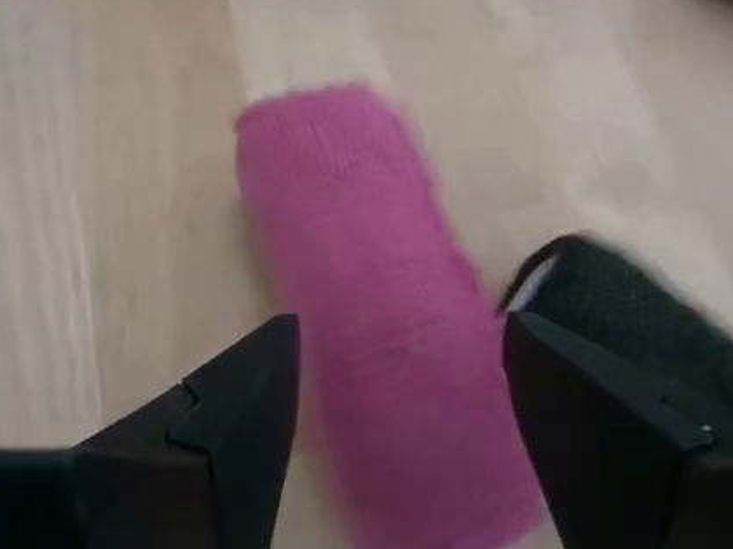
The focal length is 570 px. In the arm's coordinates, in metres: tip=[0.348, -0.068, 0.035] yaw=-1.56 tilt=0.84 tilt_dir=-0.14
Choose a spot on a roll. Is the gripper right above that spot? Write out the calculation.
Roll: pixel (362, 271)
Where the gripper would land: (391, 346)
Gap right in the image ≈ -0.006 m
Gap up in the image ≈ 0.016 m
Image right, in the arm's axes = (cos(yaw), sin(yaw)) = (cos(-1.56), sin(-1.56)) = (0.011, -1.000)
Image up, in the arm's axes = (-sin(yaw), cos(yaw)) = (1.000, 0.011)
Move = gap right × image right + gap up × image up = -0.006 × (0.011, -1.000) + 0.016 × (1.000, 0.011) = (0.016, 0.006) m
Target = tip + move = (0.348, -0.068) + (0.016, 0.006) = (0.364, -0.062) m
Distance to move = √(0.016² + 0.006²) = 0.017 m
Lined up (within 0.02 m)? 0.017 < 0.02, so yes
